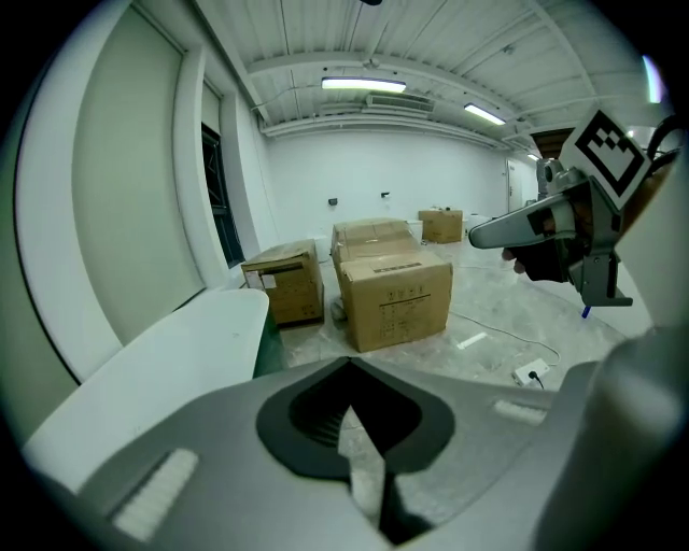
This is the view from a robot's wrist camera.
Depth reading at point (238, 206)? Roughly 1.44 m.
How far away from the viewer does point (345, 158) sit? Roughly 2.50 m.
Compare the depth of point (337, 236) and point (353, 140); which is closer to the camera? Point (337, 236).
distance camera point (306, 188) Roughly 2.60 m.
